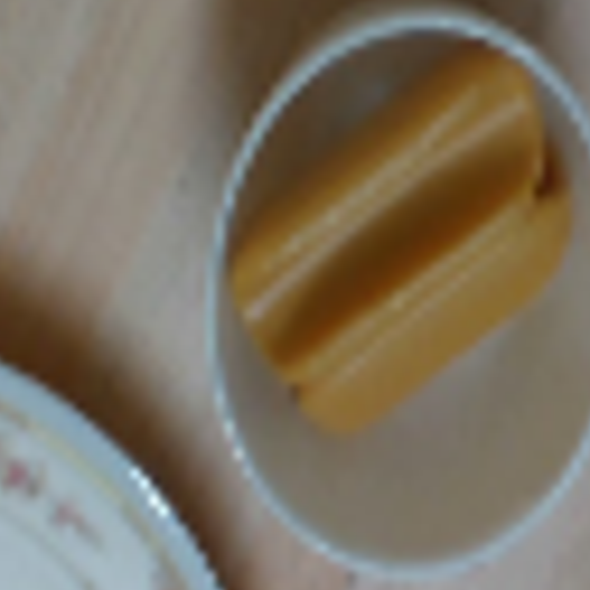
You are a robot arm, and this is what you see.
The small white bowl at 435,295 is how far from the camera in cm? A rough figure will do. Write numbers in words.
twenty-nine centimetres
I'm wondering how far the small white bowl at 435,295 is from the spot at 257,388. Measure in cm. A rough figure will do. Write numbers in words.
five centimetres
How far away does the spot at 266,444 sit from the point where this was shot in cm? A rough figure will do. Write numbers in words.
thirty centimetres
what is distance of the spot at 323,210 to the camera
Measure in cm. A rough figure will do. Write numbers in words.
twenty-nine centimetres
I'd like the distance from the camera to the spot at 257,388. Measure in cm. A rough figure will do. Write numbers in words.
thirty centimetres
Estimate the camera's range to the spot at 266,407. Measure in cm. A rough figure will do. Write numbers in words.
thirty centimetres
